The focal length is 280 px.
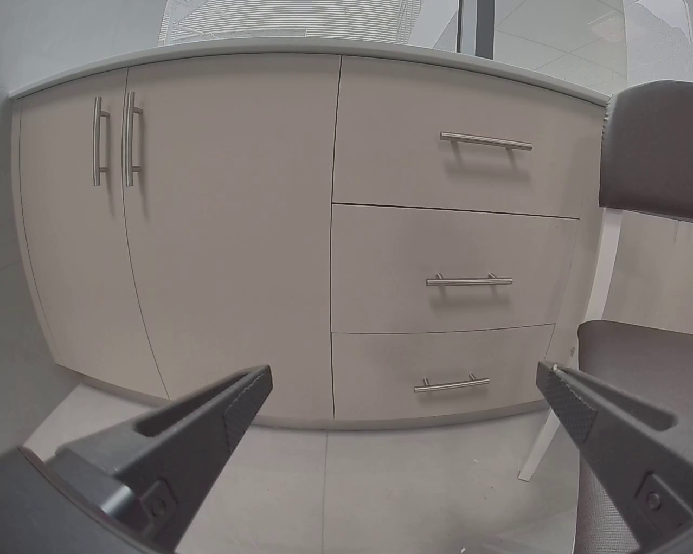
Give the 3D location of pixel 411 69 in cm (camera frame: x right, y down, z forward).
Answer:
(8.6, -30.0, 32.7)

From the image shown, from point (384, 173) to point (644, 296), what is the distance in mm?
715

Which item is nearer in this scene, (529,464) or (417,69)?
(417,69)

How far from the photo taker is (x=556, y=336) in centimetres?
49.3

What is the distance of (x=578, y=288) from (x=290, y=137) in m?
0.608

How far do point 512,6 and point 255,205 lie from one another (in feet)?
3.448

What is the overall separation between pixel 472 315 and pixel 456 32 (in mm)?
973

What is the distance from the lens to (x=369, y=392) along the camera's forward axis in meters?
0.547

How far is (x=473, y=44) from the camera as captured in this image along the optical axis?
0.620m

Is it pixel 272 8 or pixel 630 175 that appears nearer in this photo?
pixel 630 175

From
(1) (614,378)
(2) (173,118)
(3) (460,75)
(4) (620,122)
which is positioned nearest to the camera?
(1) (614,378)

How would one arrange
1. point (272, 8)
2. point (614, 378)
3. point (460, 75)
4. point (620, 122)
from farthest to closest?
point (272, 8), point (460, 75), point (620, 122), point (614, 378)

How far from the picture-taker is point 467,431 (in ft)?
2.100

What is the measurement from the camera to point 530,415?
64.7cm

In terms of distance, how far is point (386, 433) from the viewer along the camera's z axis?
662 mm

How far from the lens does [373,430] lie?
675 mm

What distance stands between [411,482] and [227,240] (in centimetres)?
60.0

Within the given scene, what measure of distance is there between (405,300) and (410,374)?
16.5 centimetres

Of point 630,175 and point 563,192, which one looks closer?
point 630,175

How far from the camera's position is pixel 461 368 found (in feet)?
1.711

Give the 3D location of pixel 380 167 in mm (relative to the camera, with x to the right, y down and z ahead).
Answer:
(48, -160, 386)

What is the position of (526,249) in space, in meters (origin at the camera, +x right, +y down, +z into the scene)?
(0.313, -0.041, 0.424)

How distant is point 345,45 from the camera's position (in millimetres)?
311
